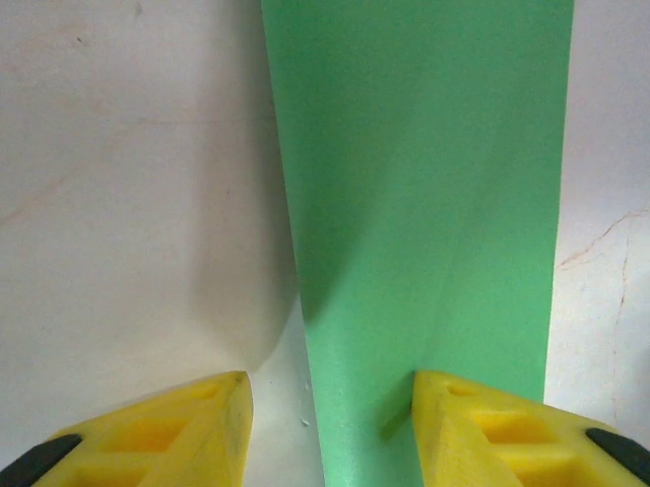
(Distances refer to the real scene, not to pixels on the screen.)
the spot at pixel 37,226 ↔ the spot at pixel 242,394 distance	2.0 inches
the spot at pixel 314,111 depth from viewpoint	3.2 inches
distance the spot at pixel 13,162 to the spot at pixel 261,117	1.8 inches
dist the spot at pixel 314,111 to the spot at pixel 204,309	1.9 inches
